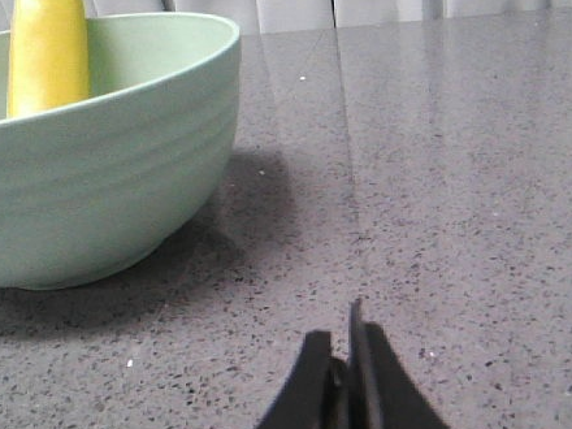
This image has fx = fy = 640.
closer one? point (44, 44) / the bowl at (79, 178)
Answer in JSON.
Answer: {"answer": "bowl at (79, 178)"}
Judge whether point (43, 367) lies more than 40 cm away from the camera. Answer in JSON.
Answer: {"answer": false}
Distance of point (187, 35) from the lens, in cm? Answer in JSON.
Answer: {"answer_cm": 37}
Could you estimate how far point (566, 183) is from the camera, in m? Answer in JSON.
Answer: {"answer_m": 0.33}
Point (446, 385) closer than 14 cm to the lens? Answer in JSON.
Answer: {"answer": false}
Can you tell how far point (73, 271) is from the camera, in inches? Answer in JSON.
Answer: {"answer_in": 11}
